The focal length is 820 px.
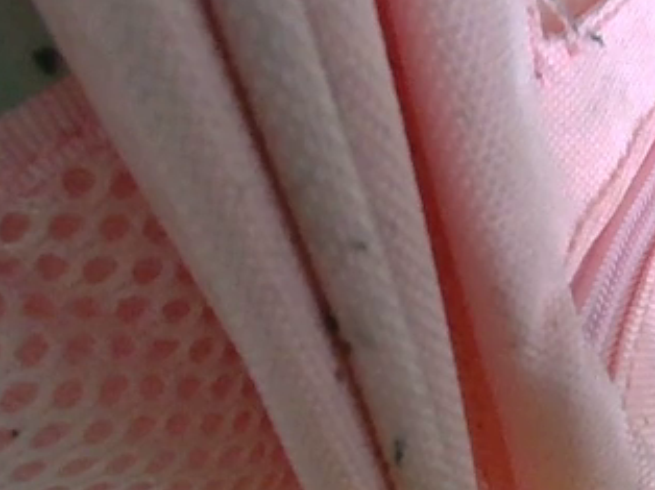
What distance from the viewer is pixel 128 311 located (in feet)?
0.229

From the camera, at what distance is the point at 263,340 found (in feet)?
0.205

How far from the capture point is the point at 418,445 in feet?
0.210

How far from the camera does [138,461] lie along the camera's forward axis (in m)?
0.073

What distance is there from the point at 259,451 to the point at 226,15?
0.128 ft

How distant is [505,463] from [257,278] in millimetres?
43

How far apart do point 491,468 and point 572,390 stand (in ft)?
0.041

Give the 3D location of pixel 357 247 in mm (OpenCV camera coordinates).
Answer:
(2, 0, 62)

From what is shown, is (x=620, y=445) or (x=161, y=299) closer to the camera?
(x=161, y=299)

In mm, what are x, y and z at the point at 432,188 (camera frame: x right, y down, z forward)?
(10, -5, 74)

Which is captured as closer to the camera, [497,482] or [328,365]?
[328,365]

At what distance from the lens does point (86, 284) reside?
2.71 inches

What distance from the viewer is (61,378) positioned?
7.0 centimetres

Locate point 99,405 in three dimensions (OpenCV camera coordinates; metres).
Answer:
(-0.019, 0.014, 0.071)

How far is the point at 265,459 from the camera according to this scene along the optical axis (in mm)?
76

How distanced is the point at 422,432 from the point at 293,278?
1.6cm

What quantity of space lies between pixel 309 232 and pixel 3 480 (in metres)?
0.034

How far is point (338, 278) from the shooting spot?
6.2cm

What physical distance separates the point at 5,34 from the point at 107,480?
0.037 m

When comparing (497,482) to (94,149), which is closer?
(94,149)

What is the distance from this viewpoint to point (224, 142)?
5.9 centimetres
